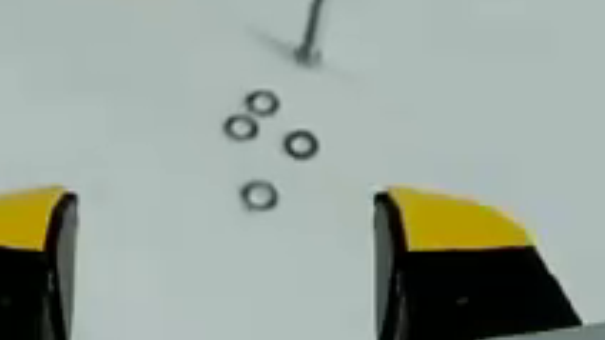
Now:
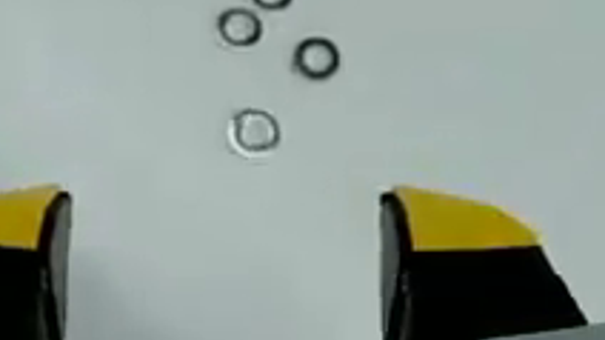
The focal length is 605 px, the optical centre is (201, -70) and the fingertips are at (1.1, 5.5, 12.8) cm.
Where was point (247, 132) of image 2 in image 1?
[251, 197]
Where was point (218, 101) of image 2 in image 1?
[226, 177]
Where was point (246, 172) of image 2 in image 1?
[250, 227]
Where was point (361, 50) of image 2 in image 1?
[337, 138]
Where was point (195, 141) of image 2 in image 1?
[207, 206]
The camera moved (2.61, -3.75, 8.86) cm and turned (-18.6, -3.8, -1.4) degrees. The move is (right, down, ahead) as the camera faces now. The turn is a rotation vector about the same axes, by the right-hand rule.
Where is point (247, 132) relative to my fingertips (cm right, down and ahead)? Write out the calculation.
In image 1: (251, 197)
Lens distortion: too large to triangulate
Estimated depth ≈ 21.6 cm
Right of the camera ≈ 1.7 cm
Down from the camera ≈ 7.5 cm
From the fingertips = (right, down, depth) - fingertips = (1.7, 7.5, 21.6) - (1.1, 5.5, 12.8) = (0.6, 2.0, 8.8) cm
Between the fingers? no
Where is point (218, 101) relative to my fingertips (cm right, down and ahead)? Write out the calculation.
In image 1: (226, 177)
Lens distortion: too large to triangulate
Estimated depth ≈ 22.4 cm
Right of the camera ≈ 0.6 cm
Down from the camera ≈ 6.5 cm
From the fingertips = (right, down, depth) - fingertips = (0.6, 6.5, 22.4) - (1.1, 5.5, 12.8) = (-0.5, 1.0, 9.6) cm
Between the fingers? no
